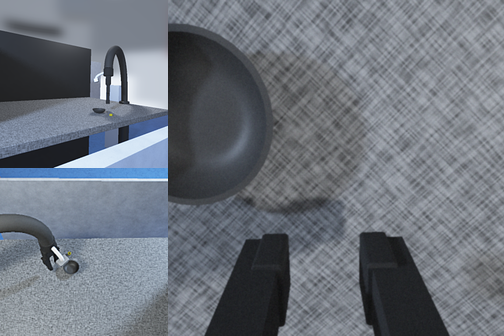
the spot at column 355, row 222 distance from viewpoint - 8 in
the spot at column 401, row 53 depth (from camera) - 7 in
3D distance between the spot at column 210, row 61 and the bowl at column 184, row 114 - 1 in
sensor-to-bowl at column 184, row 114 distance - 7 in
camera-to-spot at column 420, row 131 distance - 7 in
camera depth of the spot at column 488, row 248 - 8 in
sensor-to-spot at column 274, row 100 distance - 7 in
